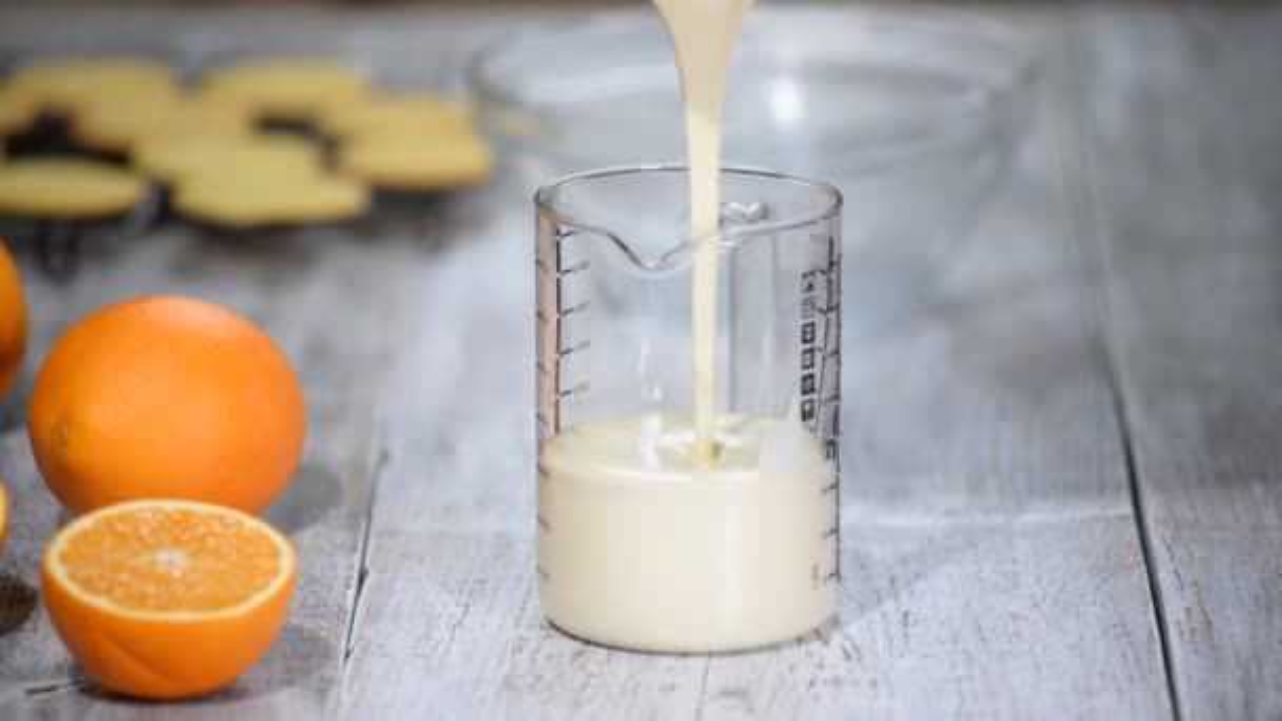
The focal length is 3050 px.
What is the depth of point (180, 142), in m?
1.254
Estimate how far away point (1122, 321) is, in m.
1.128
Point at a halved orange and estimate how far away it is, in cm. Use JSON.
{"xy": [167, 595], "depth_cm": 80.2}
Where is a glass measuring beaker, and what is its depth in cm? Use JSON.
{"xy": [637, 412], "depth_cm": 89.5}
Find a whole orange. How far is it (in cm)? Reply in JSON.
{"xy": [165, 407], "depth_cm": 88.3}
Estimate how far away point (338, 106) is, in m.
1.323
